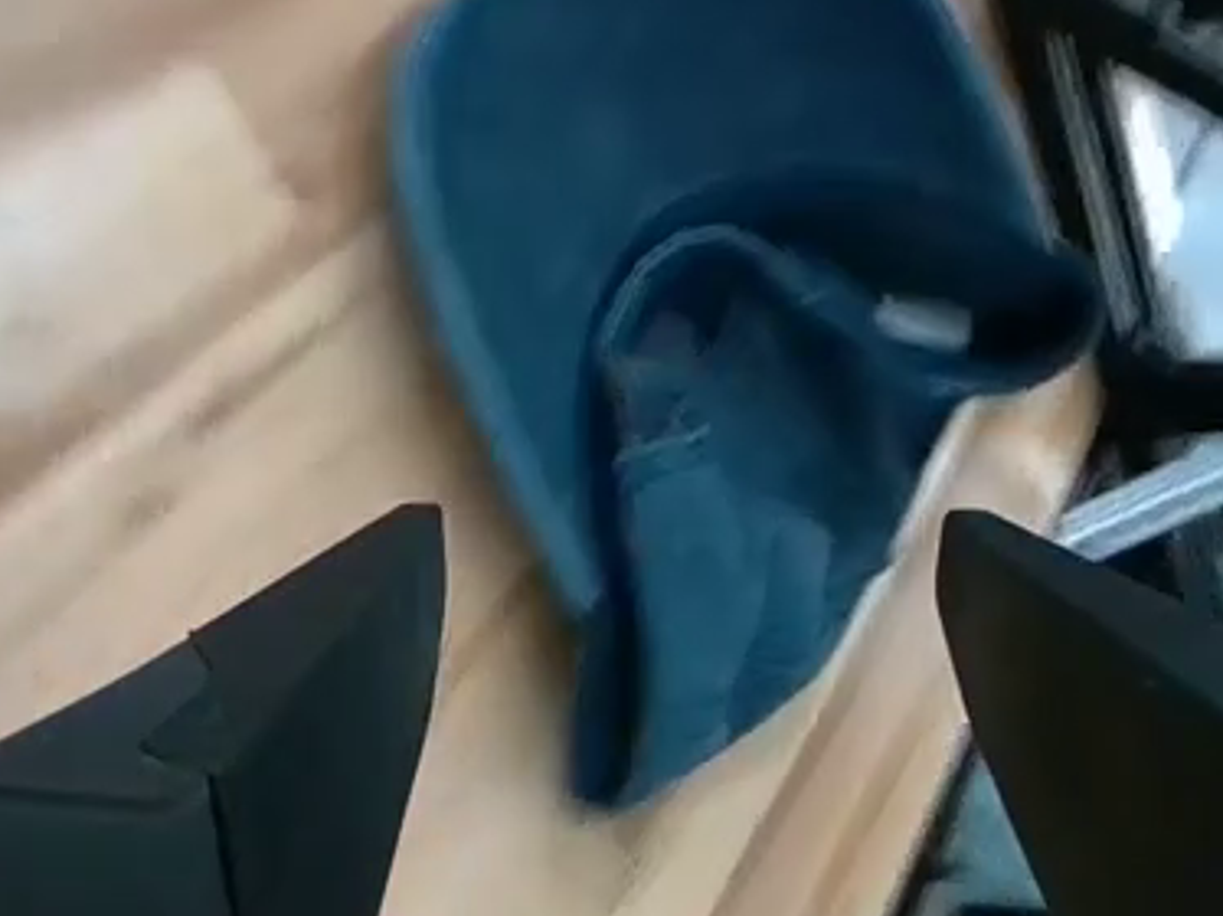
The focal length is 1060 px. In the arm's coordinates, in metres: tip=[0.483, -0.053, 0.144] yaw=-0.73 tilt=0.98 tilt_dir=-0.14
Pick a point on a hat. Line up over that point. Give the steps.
Hat: pixel (743, 269)
Spot straight below the gripper: (109, 547)
Gap right in the image ≈ 0.148 m
Gap up in the image ≈ 0.071 m
Image right, in the arm's axes = (cos(yaw), sin(yaw)) = (cos(-0.73), sin(-0.73)) = (0.745, -0.667)
Image up, in the arm's axes = (-sin(yaw), cos(yaw)) = (0.667, 0.745)
Move = gap right · image right + gap up · image up = 0.148 · (0.745, -0.667) + 0.071 · (0.667, 0.745) = (0.158, -0.046) m
Target = tip + move = (0.483, -0.053) + (0.158, -0.046) = (0.641, -0.099) m
Length of the move = √(0.158² + (-0.046)²) = 0.165 m
Lined up already (within 0.02 m)? 0.165 ≥ 0.02, so no
